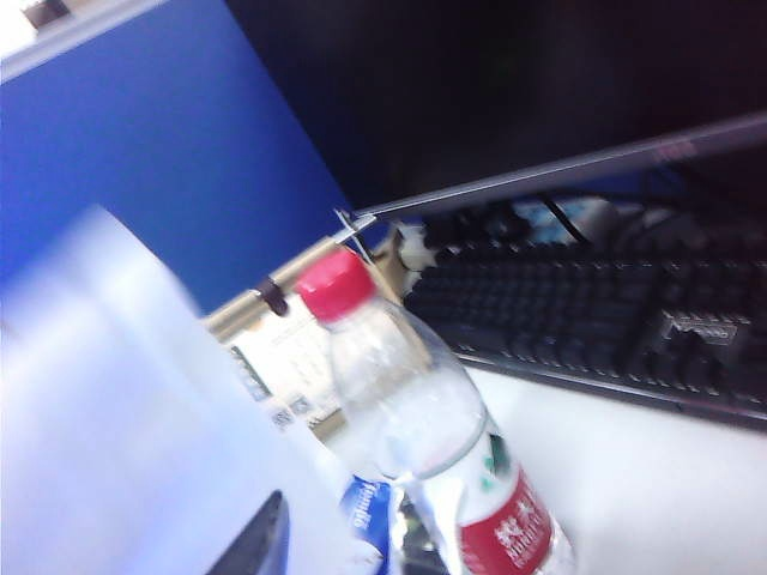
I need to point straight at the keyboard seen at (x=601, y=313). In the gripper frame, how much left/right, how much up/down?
161 millimeters right, 150 millimeters down

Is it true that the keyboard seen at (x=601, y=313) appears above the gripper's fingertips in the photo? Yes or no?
Yes

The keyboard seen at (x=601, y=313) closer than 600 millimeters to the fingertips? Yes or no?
Yes

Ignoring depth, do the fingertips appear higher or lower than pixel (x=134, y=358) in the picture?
Lower

